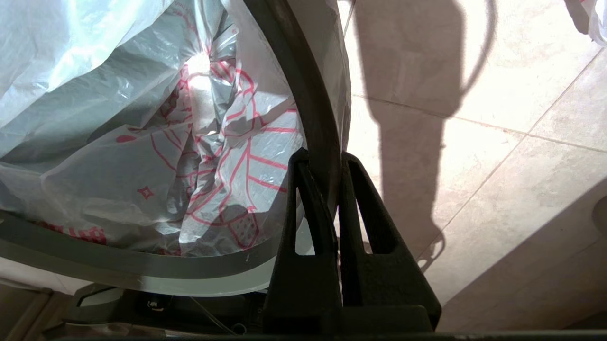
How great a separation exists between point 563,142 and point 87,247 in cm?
59.4

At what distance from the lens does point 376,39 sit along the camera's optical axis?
37.2 cm

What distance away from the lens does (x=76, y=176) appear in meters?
0.196

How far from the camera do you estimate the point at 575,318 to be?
2.734ft

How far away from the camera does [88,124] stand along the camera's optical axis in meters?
0.207

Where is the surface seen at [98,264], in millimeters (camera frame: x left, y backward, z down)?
(137, -201, 61)

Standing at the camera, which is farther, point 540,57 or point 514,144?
point 514,144

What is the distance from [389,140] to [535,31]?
21.7cm

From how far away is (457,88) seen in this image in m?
0.407

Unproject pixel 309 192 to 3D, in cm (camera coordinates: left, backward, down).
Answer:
(-0.1, -10.1, 0.7)

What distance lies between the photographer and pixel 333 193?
10.6cm

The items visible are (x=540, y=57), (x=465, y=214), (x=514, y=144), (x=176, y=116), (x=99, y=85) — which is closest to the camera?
(x=99, y=85)

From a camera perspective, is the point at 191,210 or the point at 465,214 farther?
the point at 465,214

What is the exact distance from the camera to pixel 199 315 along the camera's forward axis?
16.32 inches

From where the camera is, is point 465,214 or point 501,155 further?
point 465,214

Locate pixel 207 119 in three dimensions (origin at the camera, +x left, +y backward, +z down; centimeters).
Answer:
(8.2, -25.6, -4.4)

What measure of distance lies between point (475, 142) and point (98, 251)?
48.6cm

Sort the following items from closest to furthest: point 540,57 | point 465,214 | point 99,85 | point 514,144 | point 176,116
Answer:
point 99,85
point 176,116
point 540,57
point 514,144
point 465,214

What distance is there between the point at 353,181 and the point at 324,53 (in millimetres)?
45

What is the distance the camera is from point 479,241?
0.635 meters

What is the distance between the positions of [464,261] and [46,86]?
769mm

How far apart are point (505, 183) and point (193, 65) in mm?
519

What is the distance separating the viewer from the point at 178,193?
224 millimetres
